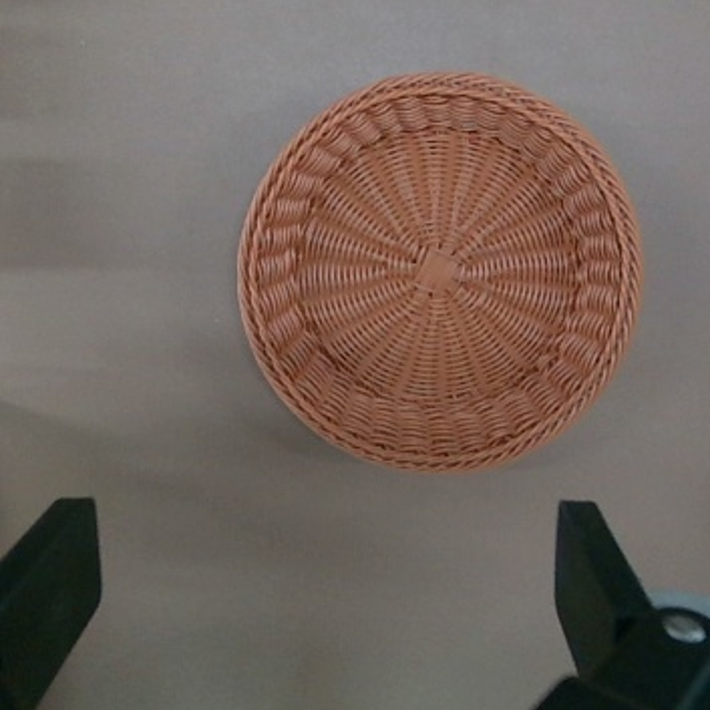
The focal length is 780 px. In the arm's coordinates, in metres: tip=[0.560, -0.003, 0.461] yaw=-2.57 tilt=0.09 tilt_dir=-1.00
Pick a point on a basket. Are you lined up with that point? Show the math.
Basket: pixel (439, 274)
Going straight down, the gripper lands at: (373, 286)
Gap right in the image ≈ 0.051 m
Gap up in the image ≈ 0.010 m
Image right, in the arm's axes = (cos(yaw), sin(yaw)) = (cos(-2.57), sin(-2.57)) = (-0.841, -0.541)
Image up, in the arm's axes = (-sin(yaw), cos(yaw)) = (0.541, -0.841)
Move = gap right · image right + gap up · image up = 0.051 · (-0.841, -0.541) + 0.010 · (0.541, -0.841) = (-0.037, -0.036) m
New position = tip + move = (0.560, -0.003) + (-0.037, -0.036) = (0.523, -0.039) m
Distance to move = √((-0.037)² + (-0.036)²) = 0.052 m
Lined up (within 0.02 m)? 0.052 ≥ 0.02, so no
